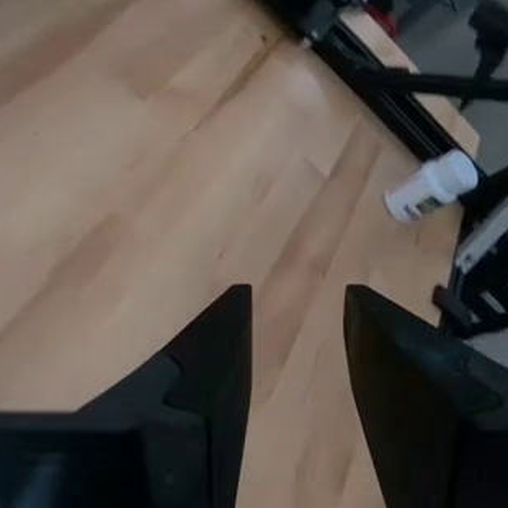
Whats the length of the white bottle at column 445, row 178
Answer in mm. About 100 mm, I think.
For my lab report, what is the width of the white bottle at column 445, row 178 (mm)? 46 mm, roughly.
